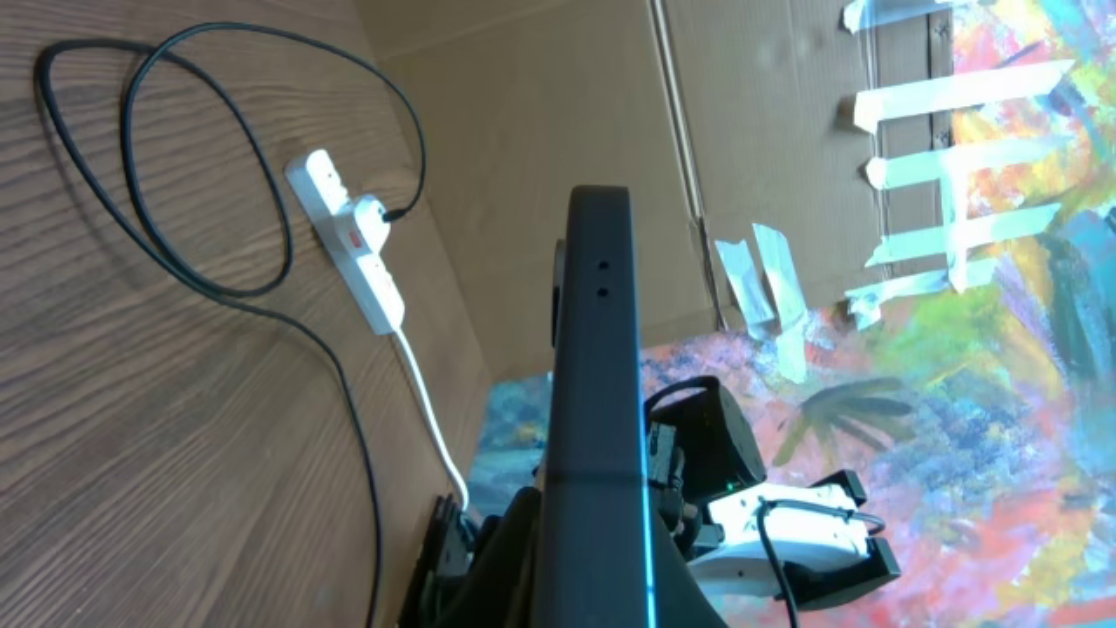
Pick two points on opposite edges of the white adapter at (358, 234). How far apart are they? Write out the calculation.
Physical size ≈ 20.6 cm
Edges: (312, 153), (404, 314)
Size in pixels = √((404 - 312)² + (314 - 153)²) = 185 px
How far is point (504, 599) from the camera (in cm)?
5.9
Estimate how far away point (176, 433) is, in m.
0.343
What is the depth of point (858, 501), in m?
0.513
